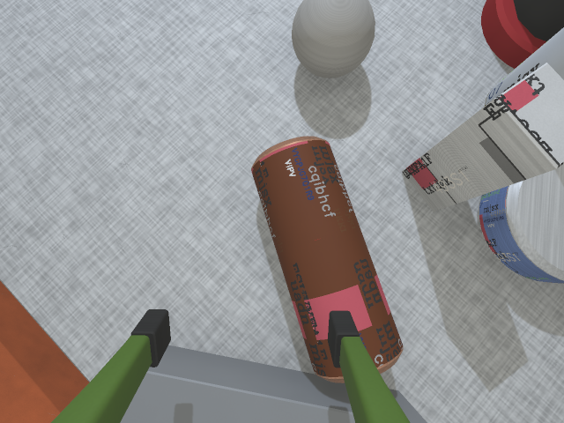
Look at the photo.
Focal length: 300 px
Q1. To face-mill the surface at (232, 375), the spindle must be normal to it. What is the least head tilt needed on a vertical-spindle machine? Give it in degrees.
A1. 90°

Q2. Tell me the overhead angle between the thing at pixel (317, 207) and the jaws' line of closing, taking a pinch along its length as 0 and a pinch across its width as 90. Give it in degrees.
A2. 72°

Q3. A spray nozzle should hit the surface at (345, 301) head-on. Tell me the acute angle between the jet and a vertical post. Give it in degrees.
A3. 0°

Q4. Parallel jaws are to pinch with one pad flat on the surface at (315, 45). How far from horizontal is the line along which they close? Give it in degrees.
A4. 28°

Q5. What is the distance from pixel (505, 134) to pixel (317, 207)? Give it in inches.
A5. 3 in

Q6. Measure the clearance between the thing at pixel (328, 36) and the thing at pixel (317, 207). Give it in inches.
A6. 2 in

